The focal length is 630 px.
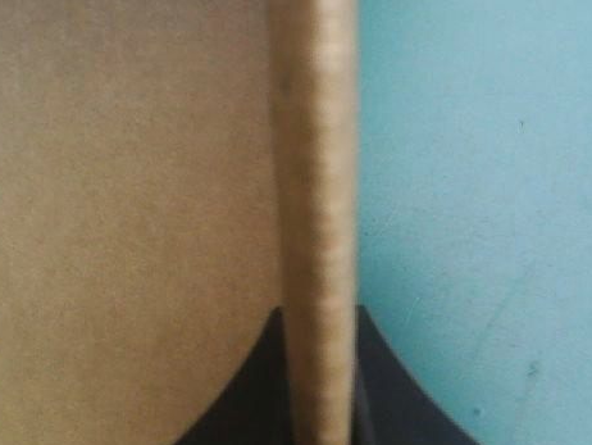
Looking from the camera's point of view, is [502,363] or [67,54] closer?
[67,54]

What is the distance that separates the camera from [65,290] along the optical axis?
163 millimetres

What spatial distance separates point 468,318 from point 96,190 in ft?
0.868

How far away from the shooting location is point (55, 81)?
151 millimetres

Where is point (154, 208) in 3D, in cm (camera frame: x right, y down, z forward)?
(-3.5, -0.4, 15.5)

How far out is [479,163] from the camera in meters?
0.384

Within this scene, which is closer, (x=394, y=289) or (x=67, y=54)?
(x=67, y=54)

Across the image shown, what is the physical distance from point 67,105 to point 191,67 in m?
0.032

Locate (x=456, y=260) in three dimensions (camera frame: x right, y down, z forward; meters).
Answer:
(0.095, 0.023, 0.374)

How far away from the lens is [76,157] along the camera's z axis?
0.154 m

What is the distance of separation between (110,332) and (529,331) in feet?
0.870

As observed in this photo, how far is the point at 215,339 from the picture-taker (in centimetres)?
16.3

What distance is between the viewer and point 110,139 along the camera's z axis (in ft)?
0.499

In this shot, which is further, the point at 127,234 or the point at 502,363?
the point at 502,363

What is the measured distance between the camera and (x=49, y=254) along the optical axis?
0.528 ft

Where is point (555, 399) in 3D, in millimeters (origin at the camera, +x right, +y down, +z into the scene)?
(140, 95, 349)

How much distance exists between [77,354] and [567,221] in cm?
29.4

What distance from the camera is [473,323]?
36.5 cm

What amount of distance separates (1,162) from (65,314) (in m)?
0.041

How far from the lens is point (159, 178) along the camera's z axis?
153 mm

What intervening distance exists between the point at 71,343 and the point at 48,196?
3.8 cm
